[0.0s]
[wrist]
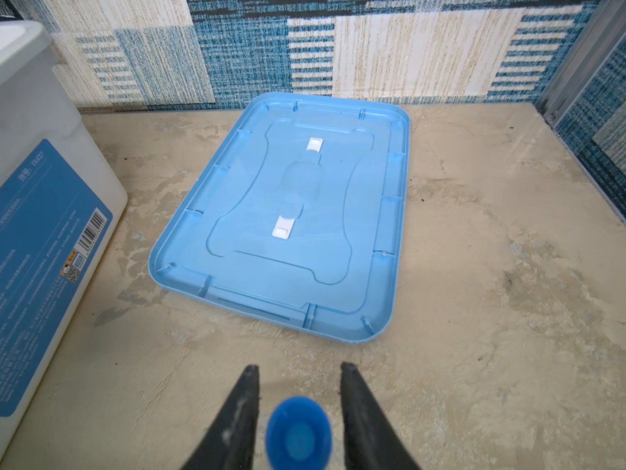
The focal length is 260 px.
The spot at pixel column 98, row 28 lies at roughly 0.39 m from the camera.
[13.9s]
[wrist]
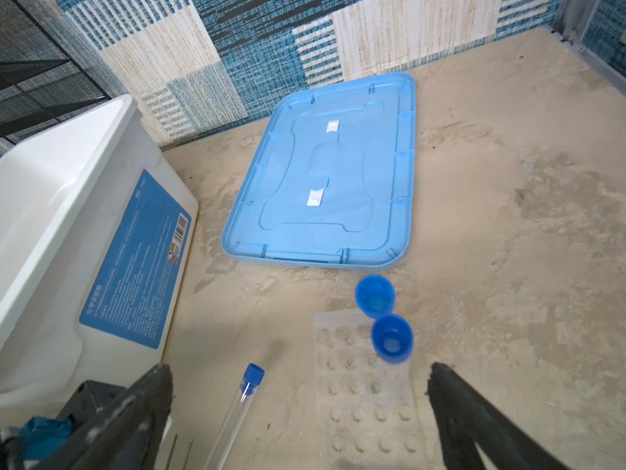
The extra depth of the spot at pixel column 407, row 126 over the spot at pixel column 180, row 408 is 0.11 m.
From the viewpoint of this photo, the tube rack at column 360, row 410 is 0.23 m away.
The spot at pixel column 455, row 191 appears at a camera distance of 0.31 m.
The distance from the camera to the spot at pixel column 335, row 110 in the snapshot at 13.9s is 0.45 m.
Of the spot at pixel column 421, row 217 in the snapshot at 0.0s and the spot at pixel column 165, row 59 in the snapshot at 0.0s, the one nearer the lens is the spot at pixel column 421, row 217 in the snapshot at 0.0s.
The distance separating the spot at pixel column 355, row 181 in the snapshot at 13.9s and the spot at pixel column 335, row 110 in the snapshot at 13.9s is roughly 0.16 m.
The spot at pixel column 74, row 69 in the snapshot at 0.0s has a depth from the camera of 0.43 m.
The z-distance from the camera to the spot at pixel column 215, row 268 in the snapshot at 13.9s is 0.36 m.
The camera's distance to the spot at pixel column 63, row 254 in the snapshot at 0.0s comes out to 0.23 m.
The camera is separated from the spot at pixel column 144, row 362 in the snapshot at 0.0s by 0.23 m.
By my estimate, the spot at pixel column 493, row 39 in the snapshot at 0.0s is 0.39 m from the camera.
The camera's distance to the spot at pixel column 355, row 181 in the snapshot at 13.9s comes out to 0.36 m.
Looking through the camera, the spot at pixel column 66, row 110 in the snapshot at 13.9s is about 0.46 m away.
